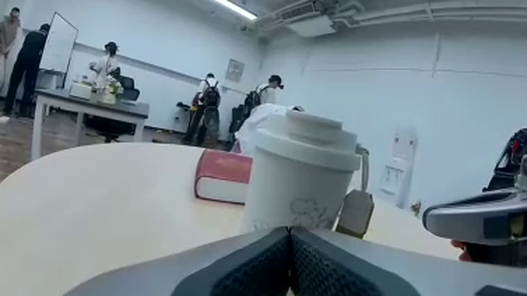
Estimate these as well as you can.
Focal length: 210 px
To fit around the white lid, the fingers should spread 0.032 m.
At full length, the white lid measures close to 0.069 m.
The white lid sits 0.144 m from the camera.
